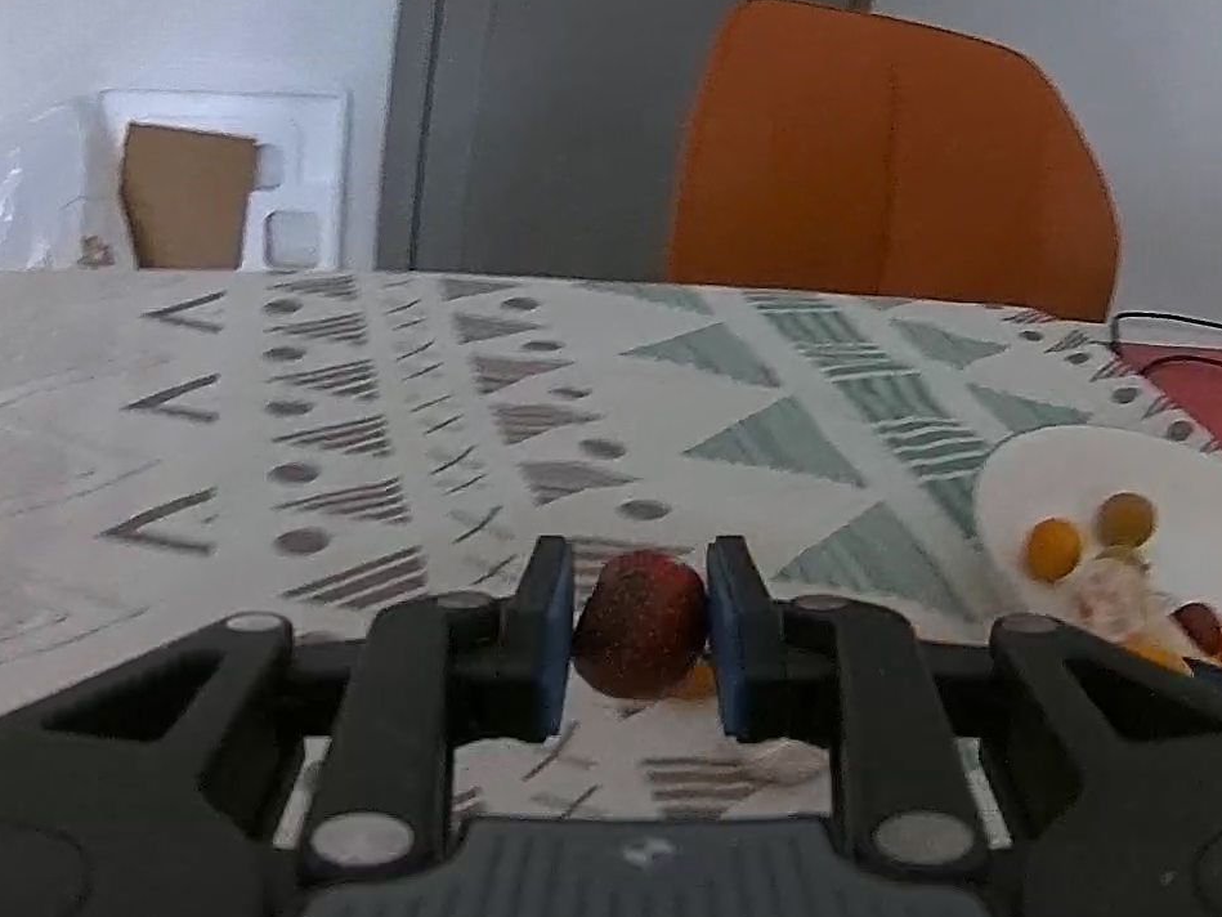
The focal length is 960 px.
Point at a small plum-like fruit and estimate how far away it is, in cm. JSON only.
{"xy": [643, 620], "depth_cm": 12.5}
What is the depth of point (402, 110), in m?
1.610
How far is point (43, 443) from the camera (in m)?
0.323
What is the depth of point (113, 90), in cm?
144.3
